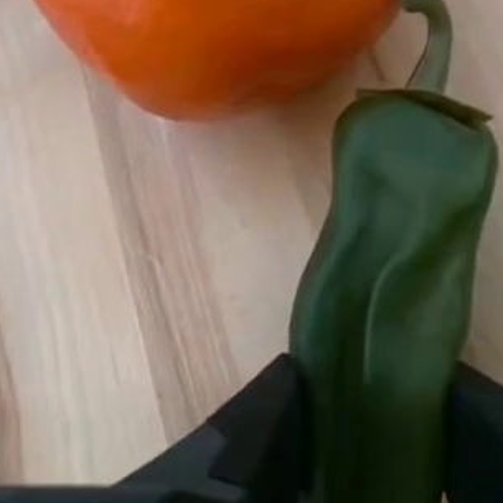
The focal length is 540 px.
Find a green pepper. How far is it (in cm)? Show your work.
Position in the image: (381, 310)
Edges: (304, 274), (470, 303)
Apparent size = √((470 - 304)² + (303 - 274)²) = 169 px
True size ≈ 2.9 cm
Depth = focal length × true size / apparent size = 540 × 2.9 / 169 = 9.3 cm
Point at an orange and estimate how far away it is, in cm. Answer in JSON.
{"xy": [208, 51], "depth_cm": 8.8}
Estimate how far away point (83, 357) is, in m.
0.130
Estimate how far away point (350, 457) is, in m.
0.093
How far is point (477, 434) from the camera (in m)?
0.079
